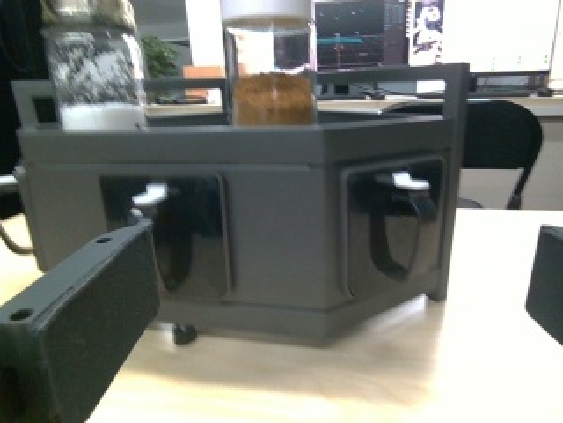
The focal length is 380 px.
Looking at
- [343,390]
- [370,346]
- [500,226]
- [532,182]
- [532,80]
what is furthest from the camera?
[532,80]

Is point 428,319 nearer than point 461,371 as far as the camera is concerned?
No

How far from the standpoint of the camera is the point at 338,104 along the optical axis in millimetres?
1611

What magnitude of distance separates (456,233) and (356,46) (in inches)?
64.05

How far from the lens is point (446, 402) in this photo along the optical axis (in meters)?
0.17

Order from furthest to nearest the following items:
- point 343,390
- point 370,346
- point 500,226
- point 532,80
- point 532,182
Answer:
point 532,80 > point 532,182 > point 500,226 > point 370,346 > point 343,390

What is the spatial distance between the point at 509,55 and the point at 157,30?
3664 millimetres

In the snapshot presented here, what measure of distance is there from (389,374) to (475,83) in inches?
71.02

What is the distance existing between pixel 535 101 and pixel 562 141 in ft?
0.58

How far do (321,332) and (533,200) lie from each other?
153.9 centimetres

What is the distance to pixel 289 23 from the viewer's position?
0.23 m

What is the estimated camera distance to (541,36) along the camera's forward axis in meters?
1.51

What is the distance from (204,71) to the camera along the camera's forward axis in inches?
156.20

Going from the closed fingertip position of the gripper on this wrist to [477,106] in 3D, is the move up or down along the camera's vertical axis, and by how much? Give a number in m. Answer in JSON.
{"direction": "up", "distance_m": 0.251}

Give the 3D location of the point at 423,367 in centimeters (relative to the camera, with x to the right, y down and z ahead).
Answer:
(7.3, 8.1, 19.3)

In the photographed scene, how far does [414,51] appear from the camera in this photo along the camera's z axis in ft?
5.55

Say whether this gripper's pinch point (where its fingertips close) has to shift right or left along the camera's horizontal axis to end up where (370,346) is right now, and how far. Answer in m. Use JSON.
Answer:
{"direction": "right", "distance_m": 0.034}

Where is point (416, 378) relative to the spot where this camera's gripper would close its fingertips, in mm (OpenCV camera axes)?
(51, 76, 75)

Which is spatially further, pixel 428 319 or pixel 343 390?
pixel 428 319

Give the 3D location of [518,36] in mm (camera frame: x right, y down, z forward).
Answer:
(994, -736, 1534)

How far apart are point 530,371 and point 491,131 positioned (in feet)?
2.73

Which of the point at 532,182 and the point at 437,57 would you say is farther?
the point at 437,57

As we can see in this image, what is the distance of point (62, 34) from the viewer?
0.27 m

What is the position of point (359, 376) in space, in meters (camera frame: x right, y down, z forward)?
(0.040, 0.083, 0.190)

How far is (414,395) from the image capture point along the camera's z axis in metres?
0.18

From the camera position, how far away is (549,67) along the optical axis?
1.52m

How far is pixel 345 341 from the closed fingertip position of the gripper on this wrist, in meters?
0.13
